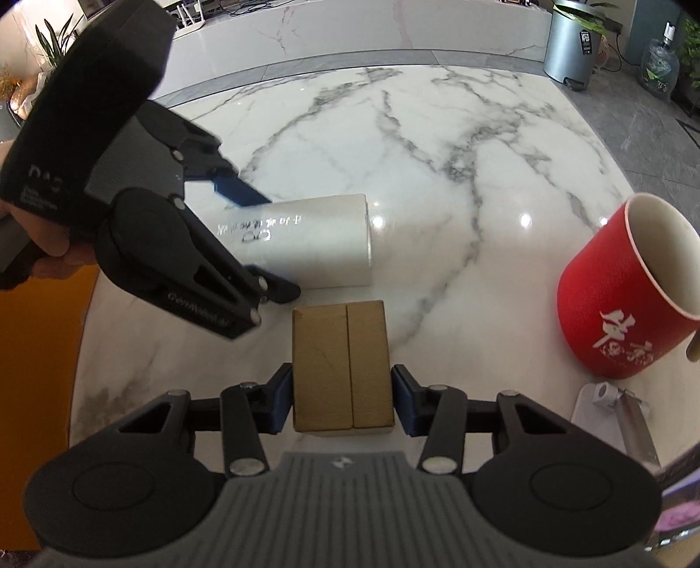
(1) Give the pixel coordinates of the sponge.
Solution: I don't see any sponge in this image.
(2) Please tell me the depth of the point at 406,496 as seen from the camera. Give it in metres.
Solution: about 0.05 meters
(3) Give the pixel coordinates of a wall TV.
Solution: I can't tell, because I don't see any wall TV.
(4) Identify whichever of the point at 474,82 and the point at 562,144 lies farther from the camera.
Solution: the point at 474,82
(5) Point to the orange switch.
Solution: The camera can't see the orange switch from here.
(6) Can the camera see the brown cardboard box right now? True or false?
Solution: true
